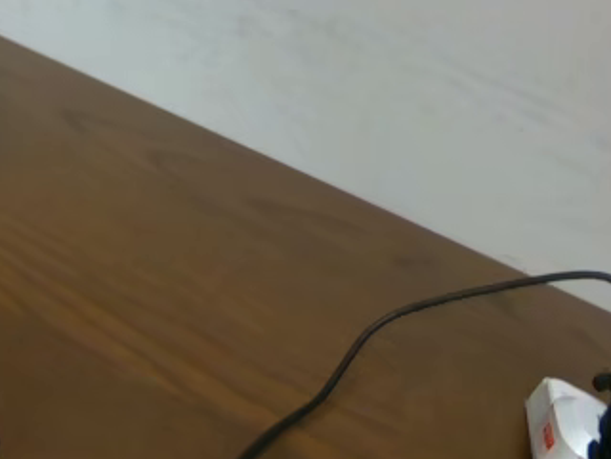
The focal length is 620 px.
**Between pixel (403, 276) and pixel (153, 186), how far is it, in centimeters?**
It comes to 22.0 centimeters.

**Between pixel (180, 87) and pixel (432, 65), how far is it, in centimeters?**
It comes to 25.5 centimeters.

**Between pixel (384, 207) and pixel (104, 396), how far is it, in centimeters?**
It comes to 39.2 centimeters.

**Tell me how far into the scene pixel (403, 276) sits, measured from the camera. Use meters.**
I'd estimate 0.523 meters.

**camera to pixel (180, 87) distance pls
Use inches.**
Its depth is about 25.2 inches.

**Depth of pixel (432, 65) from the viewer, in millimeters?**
The depth is 574 millimeters.

